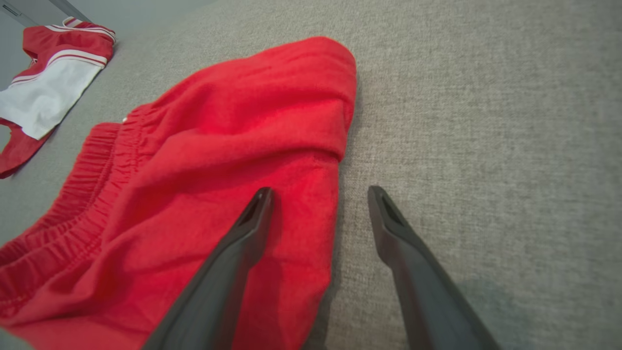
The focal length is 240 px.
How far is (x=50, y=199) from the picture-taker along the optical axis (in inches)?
7.96

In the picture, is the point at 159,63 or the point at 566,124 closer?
the point at 566,124

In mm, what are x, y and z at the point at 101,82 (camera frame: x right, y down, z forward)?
(-237, -103, 262)

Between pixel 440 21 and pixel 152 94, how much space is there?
0.218 metres

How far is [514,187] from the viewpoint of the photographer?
83 millimetres

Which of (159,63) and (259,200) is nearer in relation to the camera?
(259,200)

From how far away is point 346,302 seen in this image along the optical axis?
0.292 feet

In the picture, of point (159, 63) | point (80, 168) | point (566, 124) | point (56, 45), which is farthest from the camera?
point (56, 45)

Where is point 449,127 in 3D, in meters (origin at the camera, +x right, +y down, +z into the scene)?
(0.058, -0.019, 0.099)

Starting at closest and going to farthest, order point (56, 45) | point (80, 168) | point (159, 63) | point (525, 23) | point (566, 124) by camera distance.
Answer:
point (566, 124) → point (525, 23) → point (80, 168) → point (159, 63) → point (56, 45)

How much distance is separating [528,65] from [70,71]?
0.412 metres

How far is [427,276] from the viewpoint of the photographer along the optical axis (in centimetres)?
6.5

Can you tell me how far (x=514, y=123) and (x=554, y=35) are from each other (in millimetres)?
51

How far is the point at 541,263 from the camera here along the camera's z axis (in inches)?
2.88

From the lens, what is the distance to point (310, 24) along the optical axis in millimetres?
162

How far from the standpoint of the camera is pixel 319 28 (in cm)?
15.6

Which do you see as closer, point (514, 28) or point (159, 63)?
point (514, 28)

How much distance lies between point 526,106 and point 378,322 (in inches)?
3.94

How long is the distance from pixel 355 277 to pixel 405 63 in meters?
0.103

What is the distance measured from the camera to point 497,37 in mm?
108

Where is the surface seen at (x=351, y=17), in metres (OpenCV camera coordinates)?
(0.026, -0.099, 0.151)

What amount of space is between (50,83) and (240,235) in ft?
1.140

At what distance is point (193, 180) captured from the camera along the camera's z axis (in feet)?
0.389
